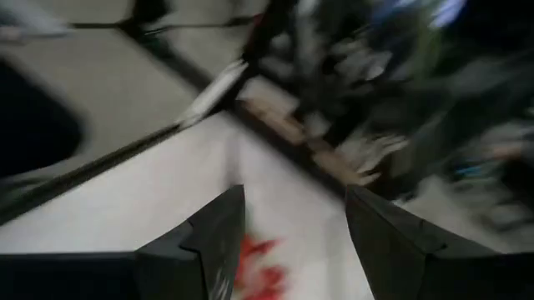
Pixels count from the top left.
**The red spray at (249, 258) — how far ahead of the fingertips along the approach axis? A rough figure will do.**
15 cm

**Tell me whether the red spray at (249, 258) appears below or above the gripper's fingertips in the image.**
below

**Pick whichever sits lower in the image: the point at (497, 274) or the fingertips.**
the point at (497, 274)

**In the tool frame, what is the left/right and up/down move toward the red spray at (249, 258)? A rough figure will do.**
3 cm left, then 17 cm down

